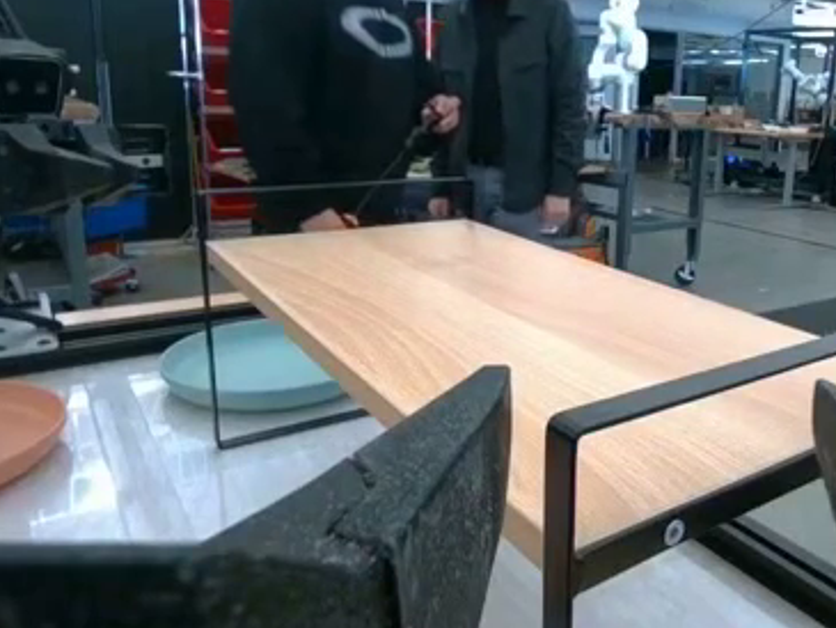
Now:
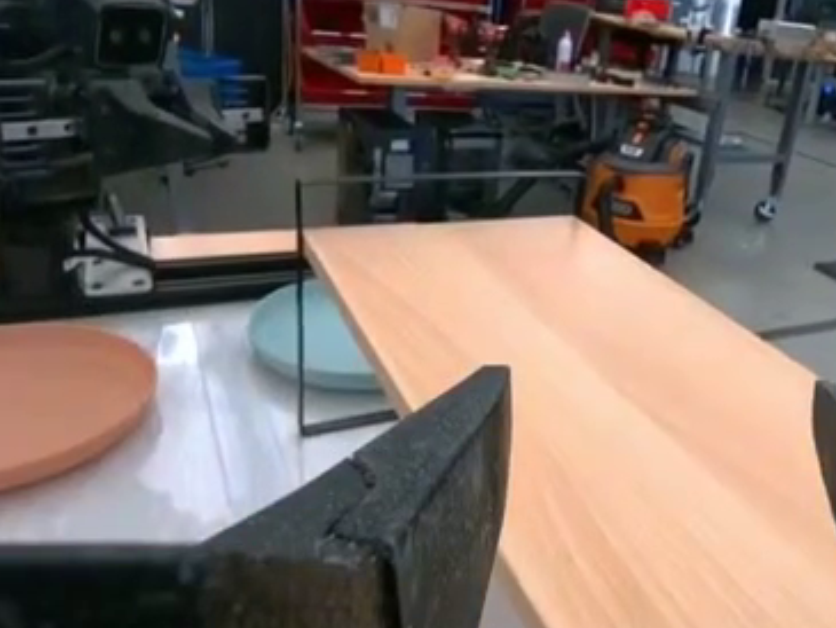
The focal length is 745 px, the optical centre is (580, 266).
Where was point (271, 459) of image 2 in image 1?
[187, 476]
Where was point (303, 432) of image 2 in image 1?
[220, 446]
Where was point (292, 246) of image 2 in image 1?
[200, 304]
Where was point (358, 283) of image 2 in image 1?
[257, 267]
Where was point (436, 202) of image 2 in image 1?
hidden
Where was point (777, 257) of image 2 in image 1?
hidden
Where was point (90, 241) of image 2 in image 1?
out of view
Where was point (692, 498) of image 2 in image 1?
[561, 360]
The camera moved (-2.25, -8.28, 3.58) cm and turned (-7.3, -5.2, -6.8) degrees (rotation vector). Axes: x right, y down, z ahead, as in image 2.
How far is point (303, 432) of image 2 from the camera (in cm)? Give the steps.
Same point in image 1: (220, 446)
Lens distortion: small
Without the rotation = (220, 446) rotated by (7.3, 5.2, 6.8) degrees = (294, 306)
Disparity in y = 306 - 432 = -126 px
Pixels from centre = 306 - 266 = 40 px
Depth = (focal length × move down - pixels from centre × move ahead) / disparity = (745 × (-8.28) - 40 × 3.58) / (-126) = (-6168.6 - 143.2) / (-126) = -6311.8 / (-126) = 50.1 cm
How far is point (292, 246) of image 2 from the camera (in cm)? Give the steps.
Same point in image 1: (200, 304)
Lens distortion: small
Without the rotation = (200, 304) rotated by (7.3, 5.2, 6.8) degrees = (284, 170)
Disparity in y = 170 - 246 = -76 px
Pixels from centre = 170 - 266 = -96 px
Depth = (focal length × move down - pixels from centre × move ahead) / disparity = (745 × (-8.28) - (-96) × 3.58) / (-76) = (-6168.6 - (-343.68)) / (-76) = -5824.92 / (-76) = 76.6 cm
